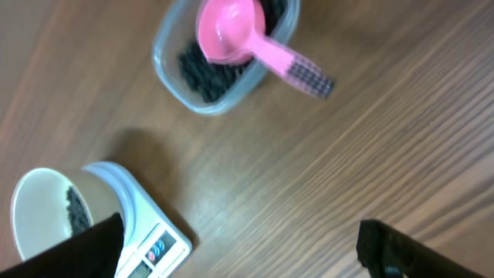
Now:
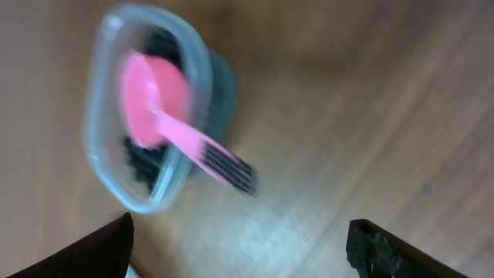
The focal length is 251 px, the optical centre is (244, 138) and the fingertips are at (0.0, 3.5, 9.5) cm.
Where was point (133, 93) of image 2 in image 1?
[210, 15]
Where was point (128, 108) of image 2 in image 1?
[200, 26]
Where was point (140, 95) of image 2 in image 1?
[215, 18]
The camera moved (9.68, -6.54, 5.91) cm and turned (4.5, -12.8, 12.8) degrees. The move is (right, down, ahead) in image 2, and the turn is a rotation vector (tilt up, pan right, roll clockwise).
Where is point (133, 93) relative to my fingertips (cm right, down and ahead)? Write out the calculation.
Same point in image 1: (210, 15)
Lens distortion: small
Corrected for the turn = (210, 15) rotated by (-4.5, 12.8, -12.8) degrees = (243, 44)
Parallax in x = 243 - 133 = 110 px
Pixels from centre = 243 - 244 = -1 px
Depth = (focal length * move right - pixels from centre * move ahead) / parallax = (251 * 9.68 - (-1) * 5.91) / 110 = (2429.68 - (-5.91)) / 110 = 2435.59 / 110 = 22.1 cm
Right of the camera = (x - centre x) * depth / focal length = (133 - 244) * 22.1 / 251 = -9.8 cm
Down from the camera = (y - centre y) * depth / focal length = (93 - 138) * 22.1 / 251 = -4.0 cm
Offset = (right, down, depth) - fingertips = (-9.8, -4.0, 22.1) - (0.0, 3.5, 9.5) = (-9.8, -7.5, 12.6) cm
Between the fingers? no
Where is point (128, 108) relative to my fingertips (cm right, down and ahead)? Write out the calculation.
Same point in image 1: (200, 26)
Lens distortion: small
Corrected for the turn = (200, 26) rotated by (-4.5, 12.8, -12.8) degrees = (236, 57)
Parallax in x = 236 - 128 = 108 px
Pixels from centre = 236 - 244 = -8 px
Depth = (focal length * move right - pixels from centre * move ahead) / parallax = (251 * 9.68 - (-8) * 5.91) / 108 = (2429.68 - (-47.28)) / 108 = 2476.96 / 108 = 22.9 cm
Right of the camera = (x - centre x) * depth / focal length = (128 - 244) * 22.9 / 251 = -10.6 cm
Down from the camera = (y - centre y) * depth / focal length = (108 - 138) * 22.9 / 251 = -2.7 cm
Offset = (right, down, depth) - fingertips = (-10.6, -2.7, 22.9) - (0.0, 3.5, 9.5) = (-10.6, -6.2, 13.4) cm
Between the fingers? no
